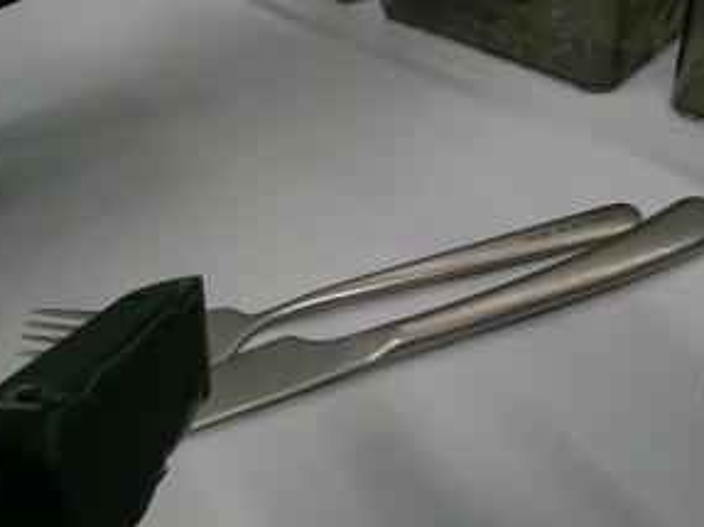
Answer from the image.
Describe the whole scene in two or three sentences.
Two pieces of silver-coloured cutlery, a fork and a knife, rest on a plain white surface with their handles pointing to the right. A dark gripper finger at the lower left covers part of them. At the top right are the lower parts of some greenish, see-through-looking containers.
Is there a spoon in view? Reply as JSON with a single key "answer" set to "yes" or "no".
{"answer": "no"}
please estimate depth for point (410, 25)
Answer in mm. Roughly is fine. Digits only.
283
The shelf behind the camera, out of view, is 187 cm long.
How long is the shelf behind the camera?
187 cm
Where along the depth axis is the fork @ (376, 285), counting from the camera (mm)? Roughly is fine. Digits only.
174
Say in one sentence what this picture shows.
A metal fork and a metal knife lie together on a white surface, partly hidden by a dark gripper finger.
